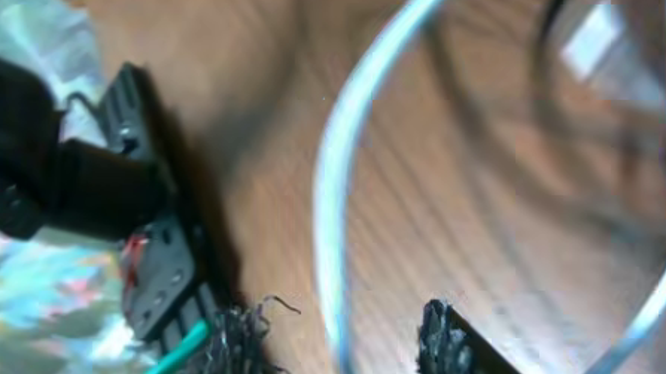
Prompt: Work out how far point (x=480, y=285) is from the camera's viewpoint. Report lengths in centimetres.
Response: 20.0 centimetres.

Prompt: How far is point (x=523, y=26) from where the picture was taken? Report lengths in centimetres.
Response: Depth: 22.3 centimetres.

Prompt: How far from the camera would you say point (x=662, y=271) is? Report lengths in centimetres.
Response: Estimated at 16.2 centimetres.

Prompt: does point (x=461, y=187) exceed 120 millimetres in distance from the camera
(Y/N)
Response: Y

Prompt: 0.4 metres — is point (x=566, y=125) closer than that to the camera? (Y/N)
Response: Y

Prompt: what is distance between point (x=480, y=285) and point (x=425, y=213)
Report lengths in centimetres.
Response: roughly 4.3 centimetres

